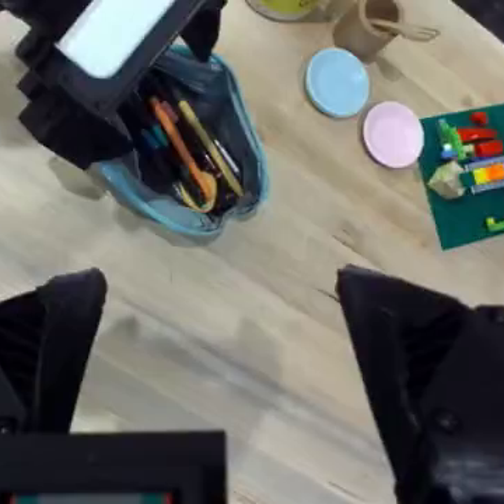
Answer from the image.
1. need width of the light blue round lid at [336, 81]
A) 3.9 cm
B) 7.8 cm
B
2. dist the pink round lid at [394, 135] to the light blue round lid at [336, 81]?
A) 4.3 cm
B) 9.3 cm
B
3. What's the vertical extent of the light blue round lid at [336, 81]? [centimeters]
1.5 cm
